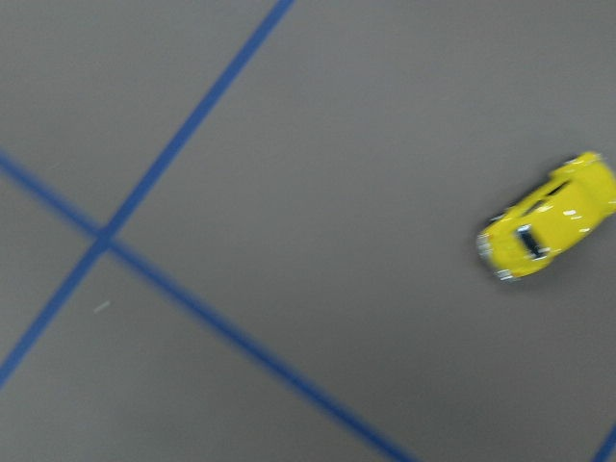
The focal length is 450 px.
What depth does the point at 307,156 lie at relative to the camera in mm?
331

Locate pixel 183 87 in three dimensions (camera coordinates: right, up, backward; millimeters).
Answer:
(-92, 107, -328)

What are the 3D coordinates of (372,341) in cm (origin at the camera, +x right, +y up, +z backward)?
(4.8, -8.0, -33.1)

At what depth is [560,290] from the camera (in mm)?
338

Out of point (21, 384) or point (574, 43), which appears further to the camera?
point (574, 43)

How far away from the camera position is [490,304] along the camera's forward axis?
13.22 inches

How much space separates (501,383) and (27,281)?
0.355 meters

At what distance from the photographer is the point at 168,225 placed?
32.6 cm

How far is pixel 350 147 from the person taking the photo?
13.11 inches

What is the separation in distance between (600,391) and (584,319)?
5.6cm

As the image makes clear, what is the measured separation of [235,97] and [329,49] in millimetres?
79

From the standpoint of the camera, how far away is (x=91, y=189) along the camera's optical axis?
323mm

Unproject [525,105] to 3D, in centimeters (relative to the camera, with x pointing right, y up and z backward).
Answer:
(16.5, 9.7, -34.0)

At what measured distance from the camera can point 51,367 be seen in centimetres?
31.8

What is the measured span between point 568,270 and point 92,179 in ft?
1.182

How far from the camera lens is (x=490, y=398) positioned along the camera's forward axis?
33.5cm

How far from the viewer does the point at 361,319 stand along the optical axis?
33.1 cm

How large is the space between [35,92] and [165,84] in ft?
0.307

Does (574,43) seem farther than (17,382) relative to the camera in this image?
Yes

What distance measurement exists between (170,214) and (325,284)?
0.125 metres
